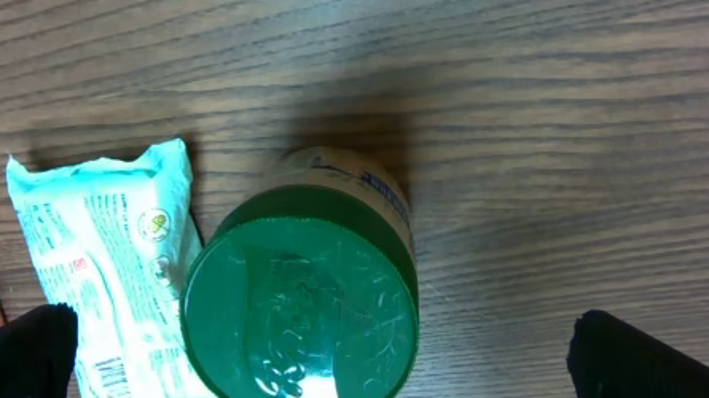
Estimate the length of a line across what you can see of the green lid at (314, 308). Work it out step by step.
Physical size ≈ 6.2 cm
Edges: (184, 308), (416, 308)
Size in pixels = 416 − 184 = 232 px
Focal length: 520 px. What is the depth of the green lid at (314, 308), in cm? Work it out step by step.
Depth = focal length × physical size / size in pixels = 520 × 6.2 / 232 = 13.9 cm
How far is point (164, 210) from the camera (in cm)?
19.9
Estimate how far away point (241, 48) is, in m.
0.207
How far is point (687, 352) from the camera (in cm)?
21.3
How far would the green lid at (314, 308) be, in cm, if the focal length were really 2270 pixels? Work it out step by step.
Depth = focal length × physical size / size in pixels = 2270 × 6.2 / 232 = 60.7 cm
